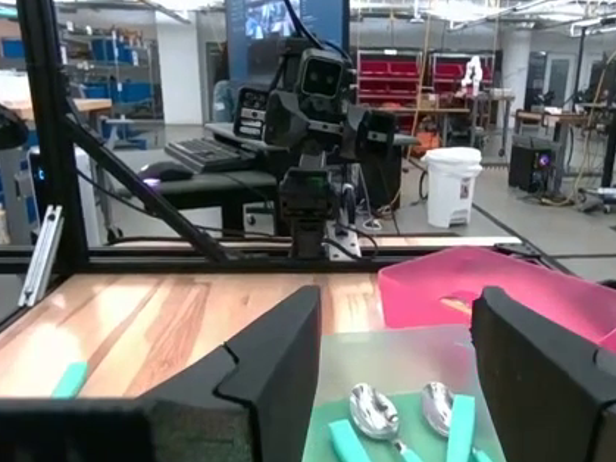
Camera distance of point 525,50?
5.05 m.
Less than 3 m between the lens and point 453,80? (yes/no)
No.
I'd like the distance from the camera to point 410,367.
0.45 m.
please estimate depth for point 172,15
4.83 m.
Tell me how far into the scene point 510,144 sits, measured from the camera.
5.23 m.
